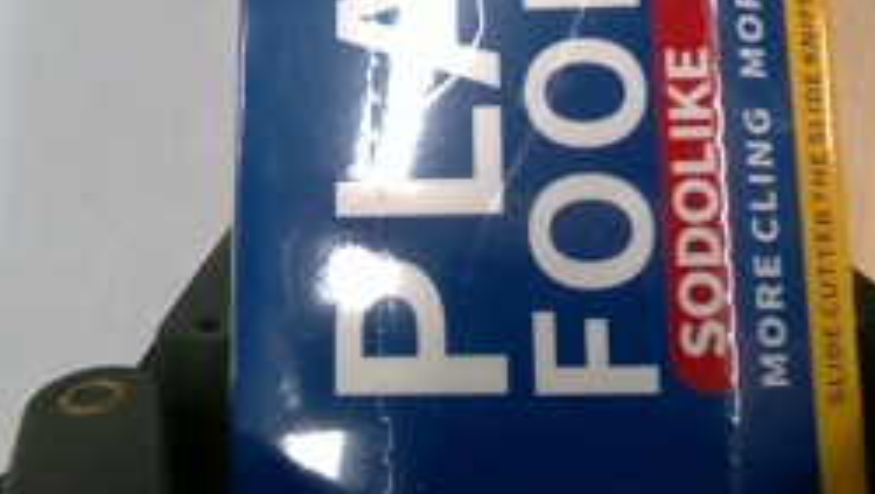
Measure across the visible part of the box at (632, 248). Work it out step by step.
Real span ≈ 6.0 cm
Edge pixels: (236, 248), (848, 248)
Apparent span = 848 - 236 = 612 px
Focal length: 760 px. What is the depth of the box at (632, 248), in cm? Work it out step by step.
Depth = focal length × real span / apparent span = 760 × 6.0 / 612 = 7.5 cm
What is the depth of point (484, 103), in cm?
7.7
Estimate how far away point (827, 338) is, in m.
0.071
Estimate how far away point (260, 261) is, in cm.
7.7
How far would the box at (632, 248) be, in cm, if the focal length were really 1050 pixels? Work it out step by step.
Depth = focal length × real span / apparent span = 1050 × 6.0 / 612 = 10.3 cm
